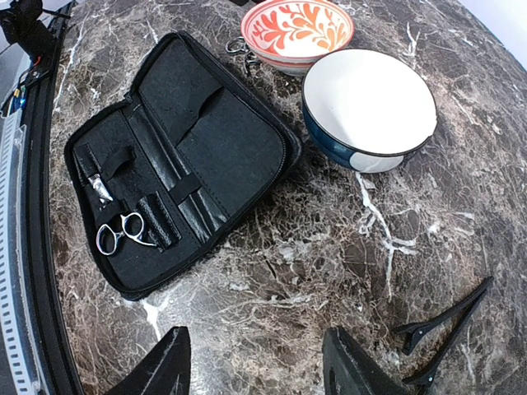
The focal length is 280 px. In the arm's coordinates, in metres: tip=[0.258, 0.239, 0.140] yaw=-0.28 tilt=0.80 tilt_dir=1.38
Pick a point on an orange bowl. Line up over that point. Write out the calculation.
Orange bowl: at (286, 30)
Spot straight below the gripper: (273, 317)
Gap right in the picture ≈ 0.026 m
Gap up in the picture ≈ 0.299 m
Picture right, in the arm's axes = (cos(yaw), sin(yaw)) = (cos(-0.28), sin(-0.28)) = (0.961, -0.276)
Picture up, in the arm's axes = (-sin(yaw), cos(yaw)) = (0.276, 0.961)
Move = gap right * picture right + gap up * picture up = 0.026 * (0.961, -0.276) + 0.299 * (0.276, 0.961) = (0.108, 0.280) m
Target = tip + move = (0.258, 0.239) + (0.108, 0.280) = (0.366, 0.519) m
Length of the move = sqrt(0.108^2 + 0.280^2) = 0.300 m
Already lined up (within 0.02 m)? 0.300 >= 0.02, so no
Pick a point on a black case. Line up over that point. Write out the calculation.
Black case: at (185, 154)
Spot straight below the gripper: (273, 317)
Gap right in the picture ≈ -0.078 m
Gap up in the picture ≈ 0.144 m
Picture right, in the arm's axes = (cos(yaw), sin(yaw)) = (cos(-0.28), sin(-0.28)) = (0.961, -0.276)
Picture up, in the arm's axes = (-sin(yaw), cos(yaw)) = (0.276, 0.961)
Move = gap right * picture right + gap up * picture up = -0.078 * (0.961, -0.276) + 0.144 * (0.276, 0.961) = (-0.035, 0.160) m
Target = tip + move = (0.258, 0.239) + (-0.035, 0.160) = (0.223, 0.399) m
Length of the move = sqrt((-0.035)^2 + 0.160^2) = 0.164 m
Already lined up (within 0.02 m)? 0.164 >= 0.02, so no
